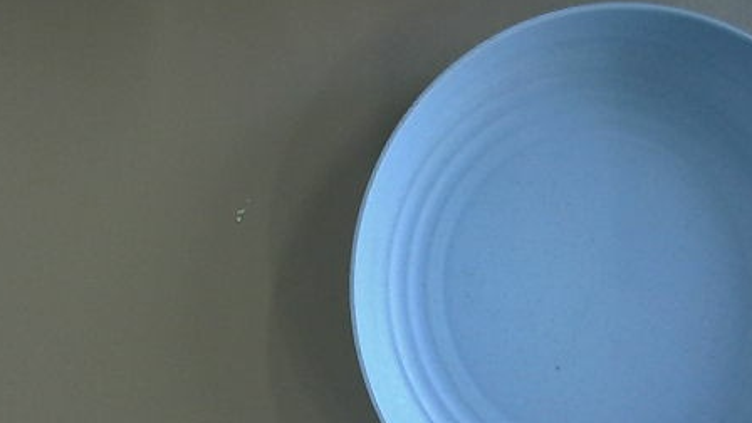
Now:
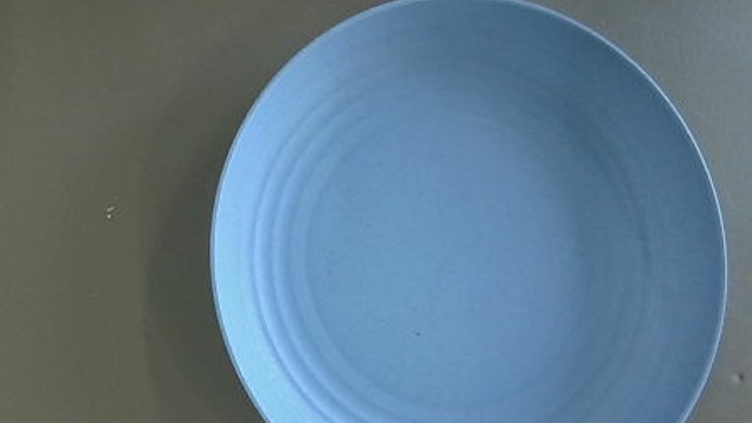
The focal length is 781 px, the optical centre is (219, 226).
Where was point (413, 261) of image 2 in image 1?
[558, 288]
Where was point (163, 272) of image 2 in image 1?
[291, 281]
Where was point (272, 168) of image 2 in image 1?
[416, 180]
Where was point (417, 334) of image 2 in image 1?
[556, 368]
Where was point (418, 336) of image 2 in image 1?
[557, 370]
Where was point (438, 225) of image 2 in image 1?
[588, 252]
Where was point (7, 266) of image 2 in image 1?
[131, 262]
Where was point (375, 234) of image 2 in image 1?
[518, 257]
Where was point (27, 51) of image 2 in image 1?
[165, 39]
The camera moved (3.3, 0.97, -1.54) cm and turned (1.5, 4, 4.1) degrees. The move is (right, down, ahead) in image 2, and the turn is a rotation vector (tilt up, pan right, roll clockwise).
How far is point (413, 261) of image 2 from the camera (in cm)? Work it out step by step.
Same point in image 1: (558, 288)
Lens distortion: small
With the camera's turn undone = (558, 288) rotated by (-1.5, -4, -4.1) degrees = (500, 285)
Shift in x = 500 − 413 = 87 px
Pixels from centre = 500 − 219 = 281 px
Depth = (focal length × move right − pixels from centre × move ahead) / shift = (781 × 3.3 − 281 × (-1.54)) / 87 = (2577.3 − (-432.74)) / 87 = 3010.04 / 87 = 34.6 cm
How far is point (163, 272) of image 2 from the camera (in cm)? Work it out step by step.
Same point in image 1: (291, 281)
Lens distortion: small
With the camera's turn undone = (291, 281) rotated by (-1.5, -4, -4.1) degrees = (241, 298)
Shift in x = 241 − 163 = 78 px
Pixels from centre = 241 − 219 = 22 px
Depth = (focal length × move right − pixels from centre × move ahead) / shift = (781 × 3.3 − 22 × (-1.54)) / 78 = (2577.3 − (-33.88)) / 78 = 2611.18 / 78 = 33.5 cm
